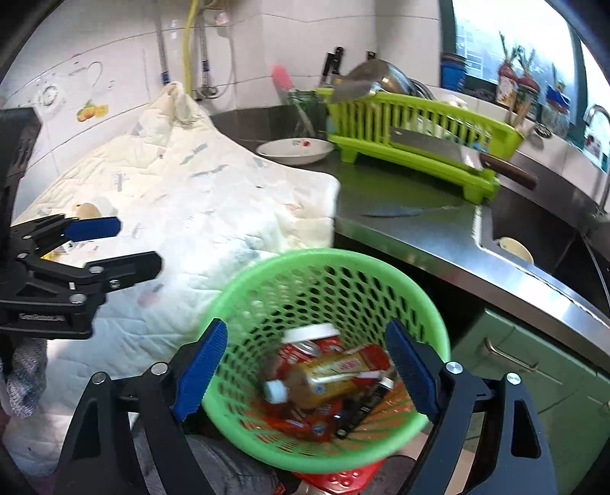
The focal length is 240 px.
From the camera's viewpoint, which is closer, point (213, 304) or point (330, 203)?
point (213, 304)

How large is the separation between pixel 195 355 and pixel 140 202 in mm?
480

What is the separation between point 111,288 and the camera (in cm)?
9.8

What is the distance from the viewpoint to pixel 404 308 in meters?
0.281

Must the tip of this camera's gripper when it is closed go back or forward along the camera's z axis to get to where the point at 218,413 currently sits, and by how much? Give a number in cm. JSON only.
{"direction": "forward", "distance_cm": 3.7}

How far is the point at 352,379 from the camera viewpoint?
27.5cm

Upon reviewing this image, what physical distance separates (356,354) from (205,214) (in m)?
0.305

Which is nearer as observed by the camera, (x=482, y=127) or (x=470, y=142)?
(x=482, y=127)

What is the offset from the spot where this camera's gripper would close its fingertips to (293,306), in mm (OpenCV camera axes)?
(-18, 38, 237)

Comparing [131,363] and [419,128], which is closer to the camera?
[131,363]

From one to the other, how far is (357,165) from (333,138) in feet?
0.273

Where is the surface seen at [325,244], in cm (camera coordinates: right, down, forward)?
(3.1, -2.2, 34.3)

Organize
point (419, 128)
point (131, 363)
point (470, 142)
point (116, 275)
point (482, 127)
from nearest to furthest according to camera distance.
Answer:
point (116, 275)
point (131, 363)
point (482, 127)
point (470, 142)
point (419, 128)

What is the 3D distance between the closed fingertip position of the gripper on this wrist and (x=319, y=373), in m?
0.177

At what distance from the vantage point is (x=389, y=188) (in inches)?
15.91

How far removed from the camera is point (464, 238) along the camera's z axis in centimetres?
29.1

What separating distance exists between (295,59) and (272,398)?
3.088 ft

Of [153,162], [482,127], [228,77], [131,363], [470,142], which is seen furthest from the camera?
[228,77]

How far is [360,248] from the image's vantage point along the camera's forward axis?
340 mm

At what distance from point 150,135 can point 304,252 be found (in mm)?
498

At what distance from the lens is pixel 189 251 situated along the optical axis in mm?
274

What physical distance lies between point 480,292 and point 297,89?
0.727m

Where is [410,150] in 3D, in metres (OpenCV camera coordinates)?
(0.208, -0.213, 0.391)

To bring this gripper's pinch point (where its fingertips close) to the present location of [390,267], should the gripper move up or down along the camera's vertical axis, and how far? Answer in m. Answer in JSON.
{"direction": "up", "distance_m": 0.026}

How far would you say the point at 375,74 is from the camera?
1.190 feet

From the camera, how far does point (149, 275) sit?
0.125 metres

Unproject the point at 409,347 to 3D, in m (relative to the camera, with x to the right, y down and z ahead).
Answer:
(0.044, 0.037, 0.086)
